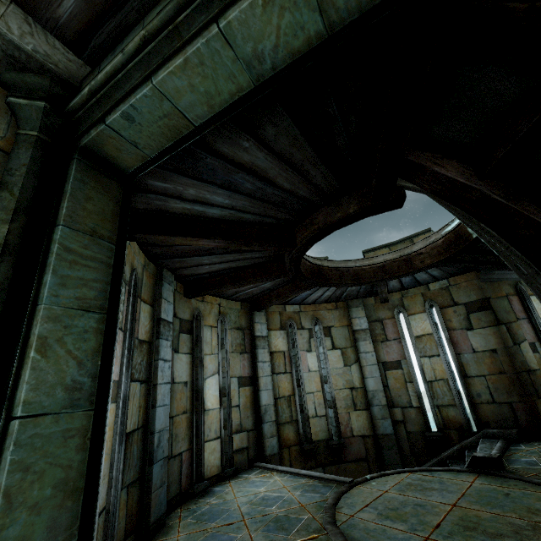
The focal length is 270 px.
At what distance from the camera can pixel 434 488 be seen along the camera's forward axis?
14.5 feet

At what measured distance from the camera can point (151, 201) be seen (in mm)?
3484

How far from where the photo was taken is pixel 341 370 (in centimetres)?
848

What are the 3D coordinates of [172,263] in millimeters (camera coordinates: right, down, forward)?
(-1891, -138, 5195)

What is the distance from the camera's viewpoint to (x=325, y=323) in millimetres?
9039

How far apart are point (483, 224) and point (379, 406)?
22.4 feet

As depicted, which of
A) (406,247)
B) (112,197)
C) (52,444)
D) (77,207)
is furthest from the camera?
(406,247)

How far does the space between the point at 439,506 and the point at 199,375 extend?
4722 mm

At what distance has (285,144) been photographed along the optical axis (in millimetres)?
2857

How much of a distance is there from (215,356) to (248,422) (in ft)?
6.31

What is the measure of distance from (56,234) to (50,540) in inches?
64.0

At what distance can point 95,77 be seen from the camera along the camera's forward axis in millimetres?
1736

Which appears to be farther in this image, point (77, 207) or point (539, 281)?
point (539, 281)

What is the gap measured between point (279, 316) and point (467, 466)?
5.44 m

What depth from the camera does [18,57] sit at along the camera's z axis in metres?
1.82

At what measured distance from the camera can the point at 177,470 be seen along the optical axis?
16.1 ft

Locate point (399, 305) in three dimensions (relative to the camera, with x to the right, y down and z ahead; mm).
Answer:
(4159, 1132, 8727)

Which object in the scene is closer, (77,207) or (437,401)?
(77,207)

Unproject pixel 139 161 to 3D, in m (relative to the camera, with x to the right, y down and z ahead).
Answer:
(-1.06, -0.88, 2.18)

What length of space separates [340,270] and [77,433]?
5922 millimetres

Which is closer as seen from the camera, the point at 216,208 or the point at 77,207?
the point at 77,207

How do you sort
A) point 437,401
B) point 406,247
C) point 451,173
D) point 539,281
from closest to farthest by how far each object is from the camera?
point 451,173 < point 539,281 < point 406,247 < point 437,401

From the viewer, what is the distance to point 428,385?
25.4 ft
